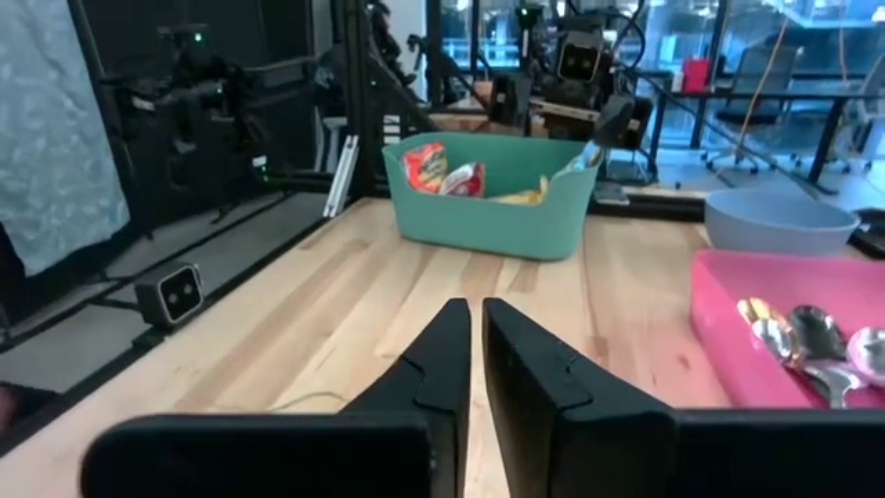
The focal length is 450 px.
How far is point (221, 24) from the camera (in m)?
2.908
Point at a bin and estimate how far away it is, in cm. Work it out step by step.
Location: (492, 208)
Edges: (389, 188), (588, 201)
Size in the image = sqrt((588 - 389)^2 + (201 - 188)^2) = 199 px
Actual size ≈ 25.2 cm
Depth = focal length * actual size / size in the image = 450 * 25.2 / 199 = 57.0 cm
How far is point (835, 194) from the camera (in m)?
3.442
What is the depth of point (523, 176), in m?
0.685
